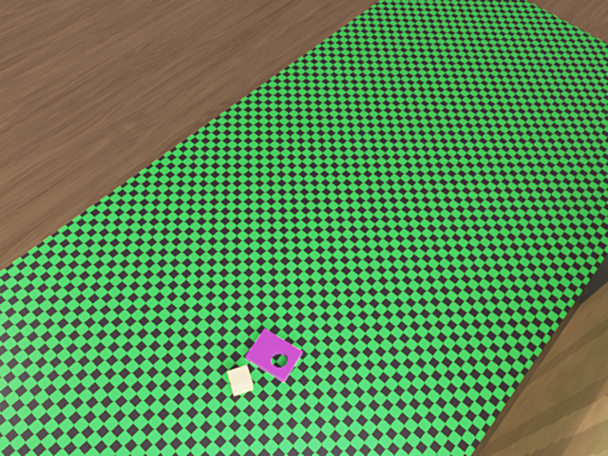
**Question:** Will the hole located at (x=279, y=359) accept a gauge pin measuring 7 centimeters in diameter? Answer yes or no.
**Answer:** no

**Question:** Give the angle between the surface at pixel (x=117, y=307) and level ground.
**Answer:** 0°

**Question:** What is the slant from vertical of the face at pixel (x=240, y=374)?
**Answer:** 90°

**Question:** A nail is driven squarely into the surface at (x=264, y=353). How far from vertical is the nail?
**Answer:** 0°

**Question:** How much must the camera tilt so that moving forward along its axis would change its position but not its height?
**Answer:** 58°

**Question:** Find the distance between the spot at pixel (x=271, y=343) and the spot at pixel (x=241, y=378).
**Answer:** 9 centimeters

